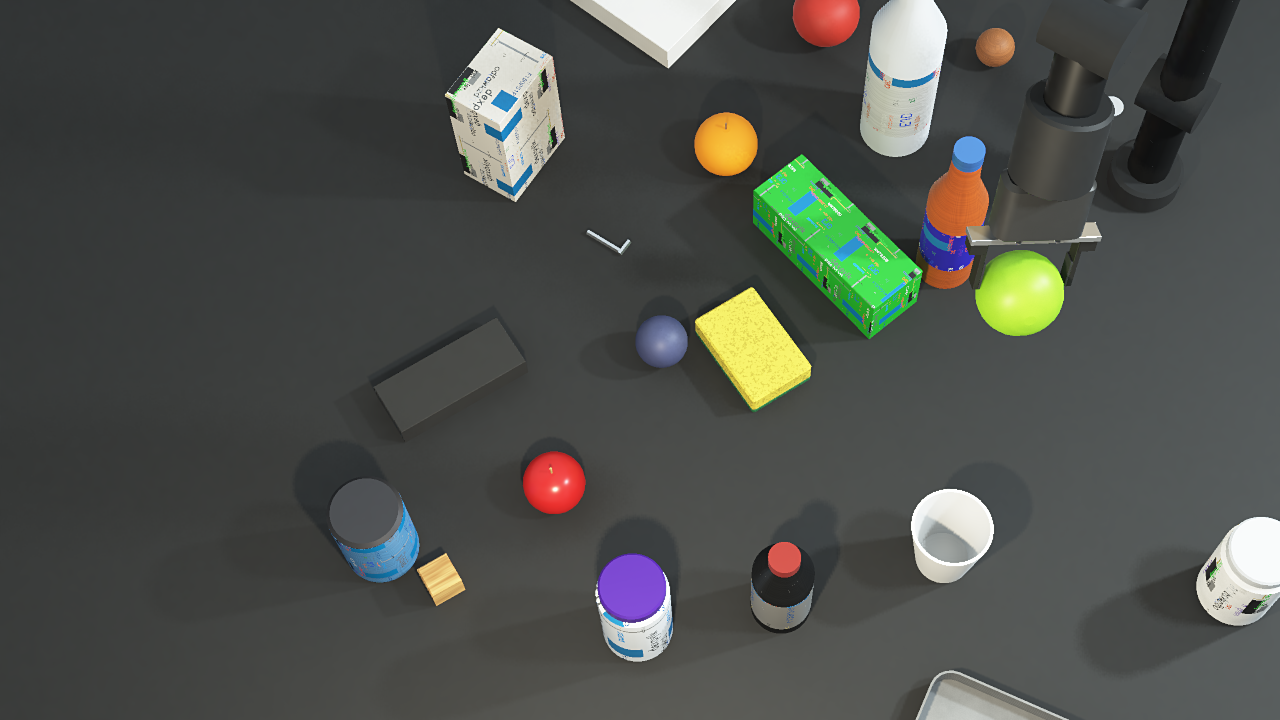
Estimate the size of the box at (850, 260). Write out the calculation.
Real size ≈ 19.7 cm
Edge pixels: (769, 178), (902, 312)
Apparent size = sqrt((902 - 769)^2 + (312 - 178)^2) = 189 px
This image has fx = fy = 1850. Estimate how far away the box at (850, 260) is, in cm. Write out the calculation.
Distance = focal length * real size / apparent size = 1850 * 19.7 / 189 = 192.8 cm
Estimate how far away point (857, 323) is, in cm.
193.0
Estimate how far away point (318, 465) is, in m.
1.90
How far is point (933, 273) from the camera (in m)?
1.93
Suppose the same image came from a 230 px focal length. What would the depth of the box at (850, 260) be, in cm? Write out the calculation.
Distance = focal length * real size / apparent size = 230 * 19.7 / 189 = 24.0 cm
